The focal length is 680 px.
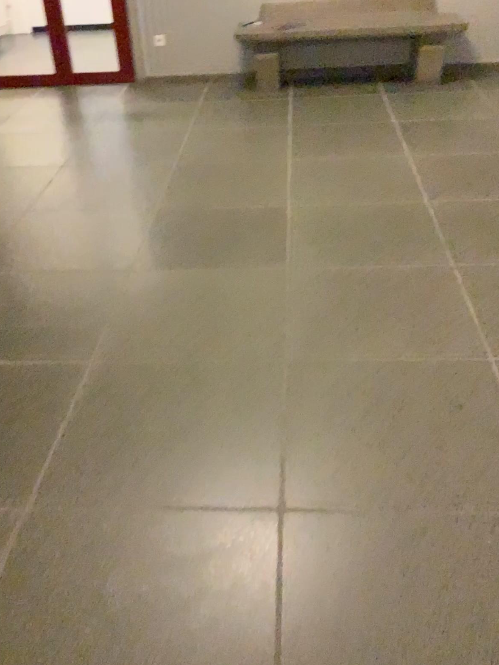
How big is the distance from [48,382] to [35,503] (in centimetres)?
56

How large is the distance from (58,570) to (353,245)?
195cm

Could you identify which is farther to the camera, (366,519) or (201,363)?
(201,363)

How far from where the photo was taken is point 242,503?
1808mm

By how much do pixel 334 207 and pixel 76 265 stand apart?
1.31m

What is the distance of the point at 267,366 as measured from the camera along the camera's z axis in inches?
91.5

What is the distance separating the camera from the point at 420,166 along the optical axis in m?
3.85

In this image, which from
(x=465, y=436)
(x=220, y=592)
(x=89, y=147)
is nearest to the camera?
(x=220, y=592)

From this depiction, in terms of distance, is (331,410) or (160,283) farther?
(160,283)

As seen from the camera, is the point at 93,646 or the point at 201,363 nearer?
the point at 93,646

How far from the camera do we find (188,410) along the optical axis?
214 cm

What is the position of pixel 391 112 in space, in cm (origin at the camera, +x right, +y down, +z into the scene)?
(99, -153, 471)

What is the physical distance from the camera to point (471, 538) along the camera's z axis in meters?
1.68

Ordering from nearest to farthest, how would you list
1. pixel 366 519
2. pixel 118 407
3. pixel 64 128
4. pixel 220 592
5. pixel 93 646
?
pixel 93 646 < pixel 220 592 < pixel 366 519 < pixel 118 407 < pixel 64 128

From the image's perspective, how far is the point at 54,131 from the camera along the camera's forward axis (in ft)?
15.6

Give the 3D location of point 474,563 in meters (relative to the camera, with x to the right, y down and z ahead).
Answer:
(0.53, 0.55, 1.61)

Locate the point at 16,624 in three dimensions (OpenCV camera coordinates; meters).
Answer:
(-0.53, 0.66, 1.54)

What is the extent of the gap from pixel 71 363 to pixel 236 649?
1249 mm

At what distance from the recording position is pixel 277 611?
153 cm

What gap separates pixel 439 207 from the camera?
3.36 metres

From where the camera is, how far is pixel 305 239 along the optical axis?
10.3 ft

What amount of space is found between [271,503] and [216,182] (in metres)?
2.39

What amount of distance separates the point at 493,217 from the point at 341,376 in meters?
1.45
